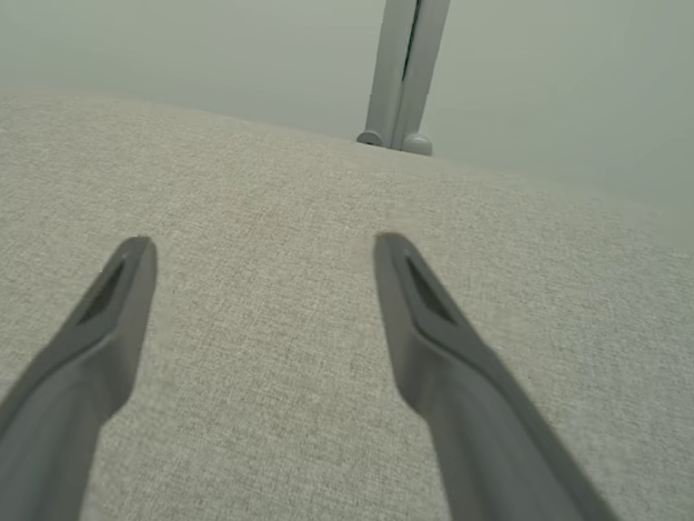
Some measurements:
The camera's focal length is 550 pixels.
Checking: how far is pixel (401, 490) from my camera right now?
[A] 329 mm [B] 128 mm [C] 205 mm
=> C
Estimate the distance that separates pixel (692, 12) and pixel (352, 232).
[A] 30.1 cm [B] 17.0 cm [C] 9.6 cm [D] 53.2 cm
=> D
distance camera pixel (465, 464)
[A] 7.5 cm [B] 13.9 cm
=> A
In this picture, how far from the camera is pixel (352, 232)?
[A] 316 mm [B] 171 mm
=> A
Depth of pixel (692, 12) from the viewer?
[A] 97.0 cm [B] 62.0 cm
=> B
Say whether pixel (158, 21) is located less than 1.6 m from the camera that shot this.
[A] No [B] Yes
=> B
